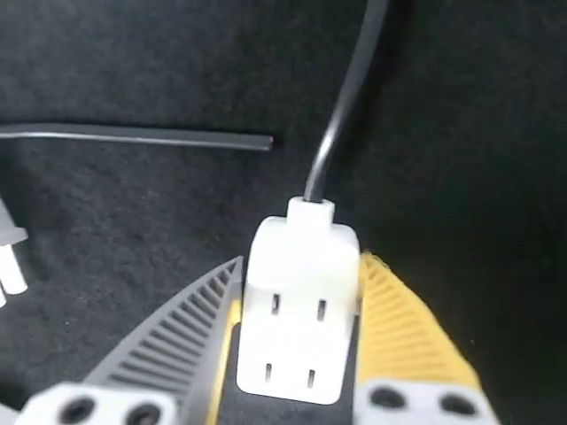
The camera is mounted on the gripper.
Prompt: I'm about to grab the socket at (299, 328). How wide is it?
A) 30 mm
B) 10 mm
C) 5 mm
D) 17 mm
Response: A

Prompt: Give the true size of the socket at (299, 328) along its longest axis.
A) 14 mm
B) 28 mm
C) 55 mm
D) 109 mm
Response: C

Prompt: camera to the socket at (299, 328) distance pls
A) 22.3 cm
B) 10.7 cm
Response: B

